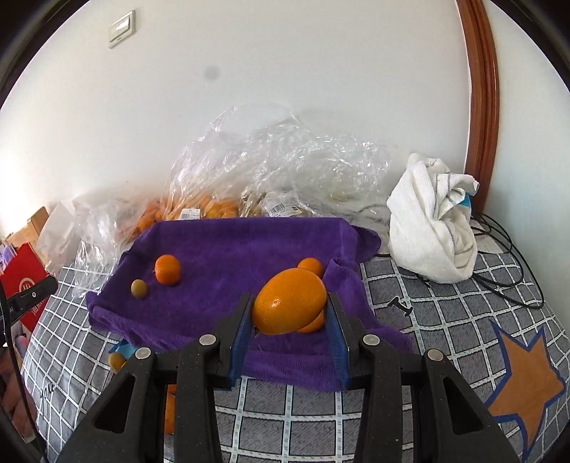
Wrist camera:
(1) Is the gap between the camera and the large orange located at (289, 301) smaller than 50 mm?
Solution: No
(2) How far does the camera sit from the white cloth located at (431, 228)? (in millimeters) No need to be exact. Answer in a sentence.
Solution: From where the picture was taken, the white cloth located at (431, 228) is about 216 mm away.
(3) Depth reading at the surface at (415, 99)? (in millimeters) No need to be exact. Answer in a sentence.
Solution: Along the camera's viewing axis, the surface at (415, 99) is 321 mm out.
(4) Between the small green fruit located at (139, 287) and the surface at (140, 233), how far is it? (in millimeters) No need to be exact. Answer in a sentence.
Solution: The surface at (140, 233) and the small green fruit located at (139, 287) are 176 mm apart.
